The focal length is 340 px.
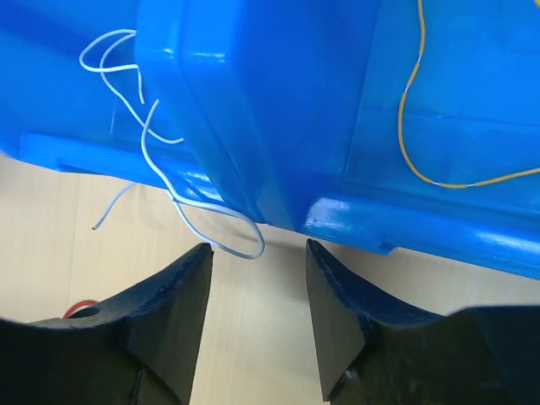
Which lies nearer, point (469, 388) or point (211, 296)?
point (469, 388)

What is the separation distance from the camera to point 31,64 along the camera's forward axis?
167 mm

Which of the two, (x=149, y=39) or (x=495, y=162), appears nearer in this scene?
(x=149, y=39)

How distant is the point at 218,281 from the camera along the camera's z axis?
189 mm

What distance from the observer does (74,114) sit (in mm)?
191

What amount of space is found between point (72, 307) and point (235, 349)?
135mm

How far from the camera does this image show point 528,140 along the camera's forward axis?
0.427 ft

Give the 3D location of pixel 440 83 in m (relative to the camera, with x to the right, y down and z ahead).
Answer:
(0.072, -0.050, 0.142)

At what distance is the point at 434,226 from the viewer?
0.098 meters

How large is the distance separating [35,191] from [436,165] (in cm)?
27.2

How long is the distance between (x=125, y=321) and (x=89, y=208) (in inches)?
7.56

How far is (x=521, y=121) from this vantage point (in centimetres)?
13.1

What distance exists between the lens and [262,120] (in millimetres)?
75

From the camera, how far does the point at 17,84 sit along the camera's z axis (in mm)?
163

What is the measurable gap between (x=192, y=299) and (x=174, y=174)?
0.049 m

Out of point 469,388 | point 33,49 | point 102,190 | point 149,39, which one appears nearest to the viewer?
point 469,388

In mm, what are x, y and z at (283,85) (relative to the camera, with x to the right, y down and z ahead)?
(3, -28, 81)
